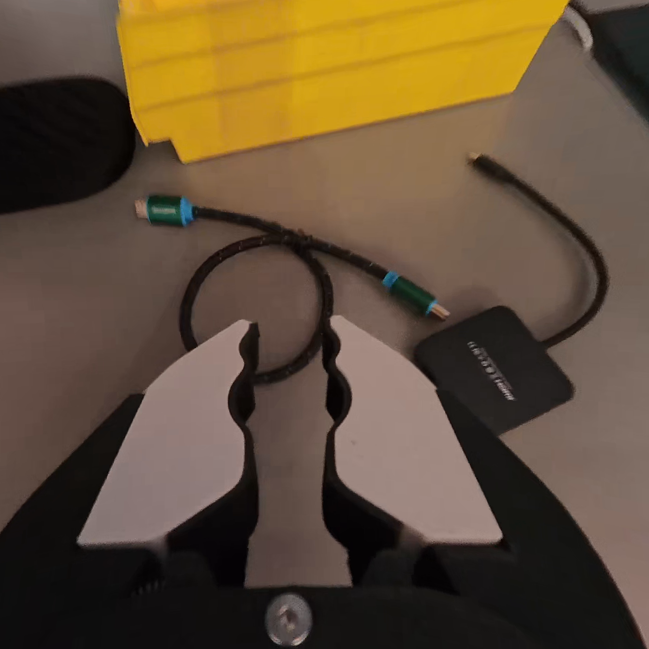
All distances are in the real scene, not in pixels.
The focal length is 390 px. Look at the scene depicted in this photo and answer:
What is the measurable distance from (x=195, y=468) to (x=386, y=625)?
42 mm

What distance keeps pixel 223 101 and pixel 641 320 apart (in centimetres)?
28.8

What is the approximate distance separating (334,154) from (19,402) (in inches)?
10.46

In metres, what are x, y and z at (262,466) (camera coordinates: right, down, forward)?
(-0.034, 0.075, 0.197)

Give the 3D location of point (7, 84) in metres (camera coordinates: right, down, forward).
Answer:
(-0.282, -0.210, 0.335)

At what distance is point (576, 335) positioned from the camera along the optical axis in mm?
236

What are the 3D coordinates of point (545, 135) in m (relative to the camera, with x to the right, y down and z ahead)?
(0.160, -0.137, 0.312)

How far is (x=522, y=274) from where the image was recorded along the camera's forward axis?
25.5cm

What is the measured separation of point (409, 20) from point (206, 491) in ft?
0.95

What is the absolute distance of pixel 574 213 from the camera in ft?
0.91

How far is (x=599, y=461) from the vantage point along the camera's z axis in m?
0.20

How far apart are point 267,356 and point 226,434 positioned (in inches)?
5.71

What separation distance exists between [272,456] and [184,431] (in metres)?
0.13

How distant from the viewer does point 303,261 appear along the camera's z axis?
10.09 inches

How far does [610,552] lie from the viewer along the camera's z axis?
0.18 metres

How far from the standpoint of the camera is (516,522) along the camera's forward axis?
6.7cm

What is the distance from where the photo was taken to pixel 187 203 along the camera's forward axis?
0.865 ft

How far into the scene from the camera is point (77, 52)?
35.6 cm
